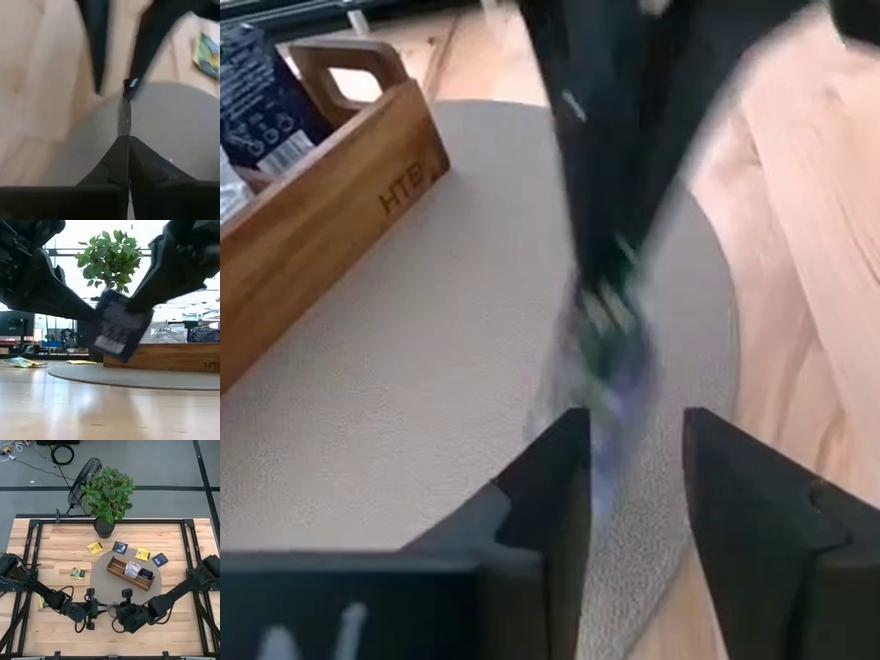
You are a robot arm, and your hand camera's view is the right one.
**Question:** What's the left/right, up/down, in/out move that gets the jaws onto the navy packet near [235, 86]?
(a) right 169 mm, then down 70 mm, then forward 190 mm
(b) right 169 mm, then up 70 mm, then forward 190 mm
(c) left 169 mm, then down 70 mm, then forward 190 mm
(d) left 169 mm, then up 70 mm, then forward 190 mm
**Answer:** d

